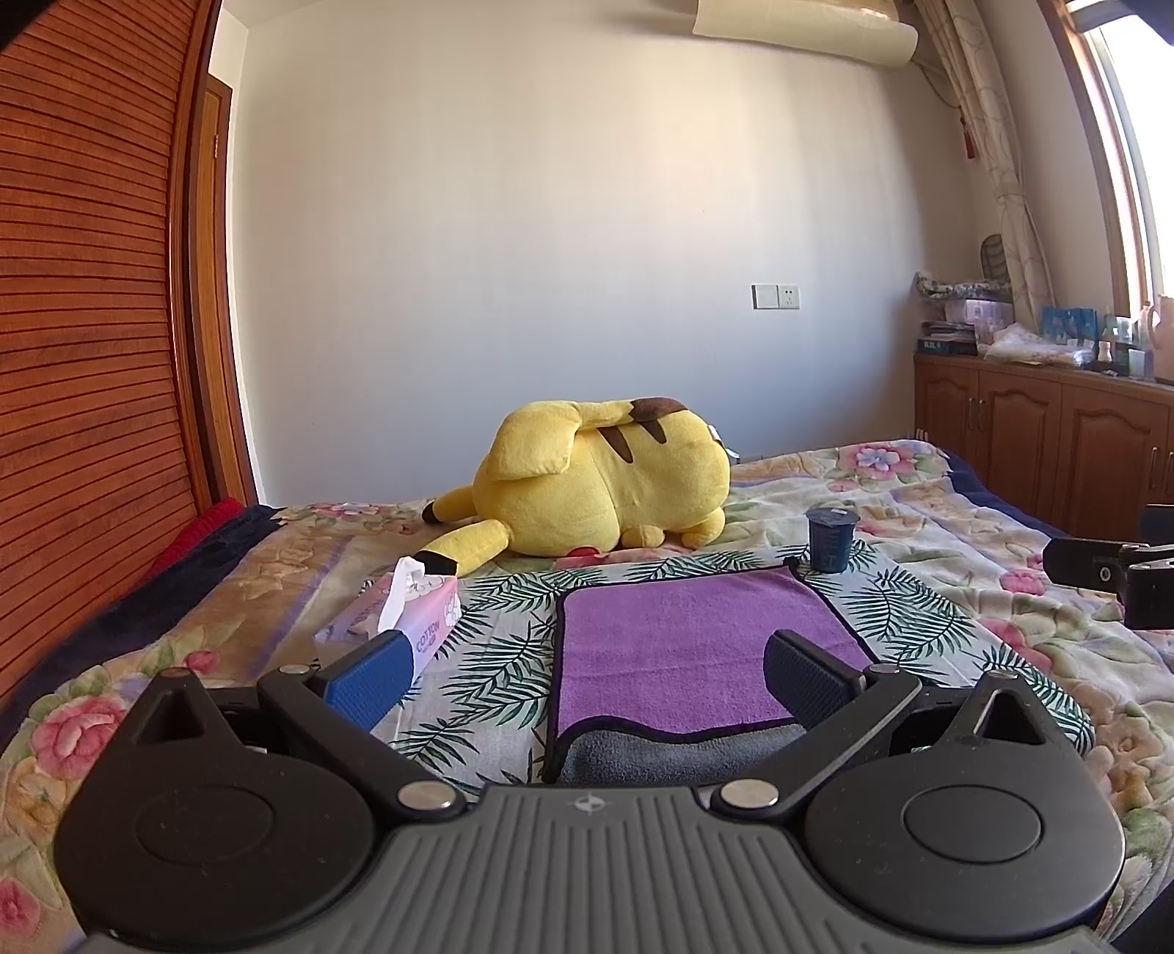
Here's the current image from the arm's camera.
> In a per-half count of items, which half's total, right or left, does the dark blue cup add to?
right
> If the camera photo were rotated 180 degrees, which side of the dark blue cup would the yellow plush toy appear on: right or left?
right
